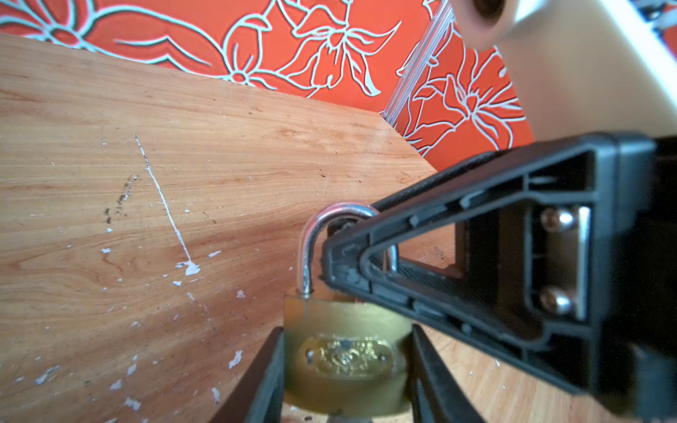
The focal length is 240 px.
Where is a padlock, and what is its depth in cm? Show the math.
Position in the image: (346, 366)
Edge pixels: (283, 311), (386, 309)
Size in the image = sqrt((386 - 283)^2 + (311 - 309)^2) = 103 px
Actual size: about 3.7 cm
Distance = focal length * actual size / size in the image = 240 * 3.7 / 103 = 8.6 cm
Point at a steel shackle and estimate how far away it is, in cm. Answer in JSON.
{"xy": [342, 210], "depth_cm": 8.8}
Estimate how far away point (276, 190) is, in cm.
29.8
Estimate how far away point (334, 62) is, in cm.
56.9
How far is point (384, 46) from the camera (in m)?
0.609
